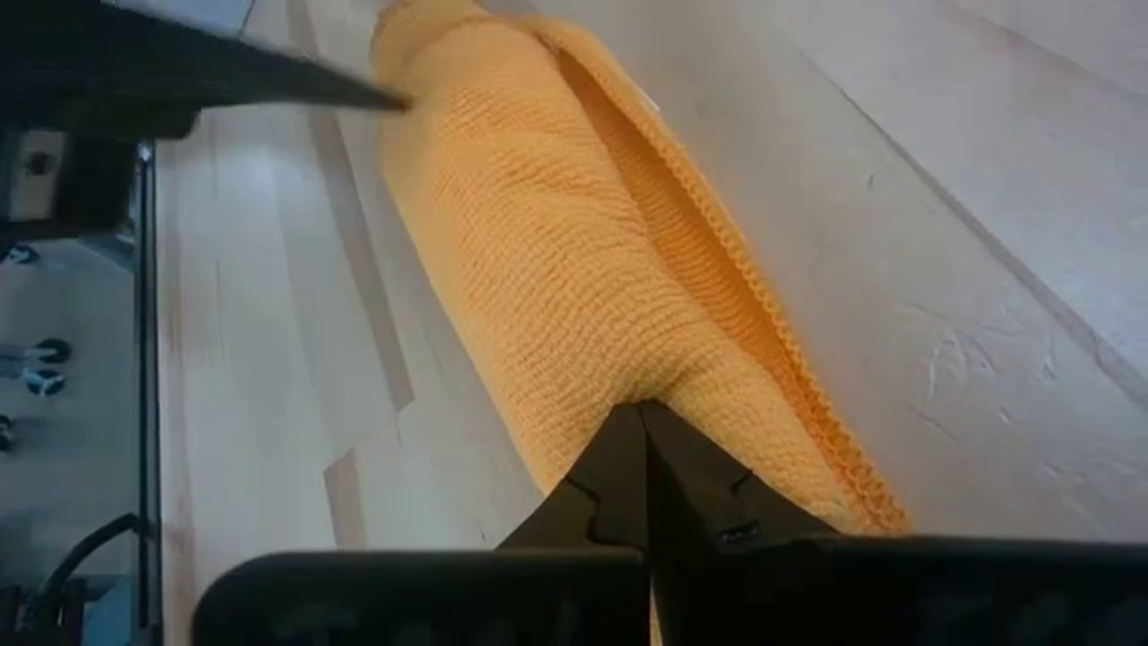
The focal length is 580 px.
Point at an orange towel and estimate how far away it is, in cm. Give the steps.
Pixel: (603, 293)
Edges: (478, 368), (730, 219)
Span in pixels = √((730 - 478)² + (368 - 219)²) = 293 px
Actual span ≈ 6.1 cm
Distance = focal length × actual span / span in pixels = 580 × 6.1 / 293 = 12.1 cm
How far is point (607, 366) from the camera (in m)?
0.107
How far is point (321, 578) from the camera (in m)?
0.034
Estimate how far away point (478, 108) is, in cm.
13.7
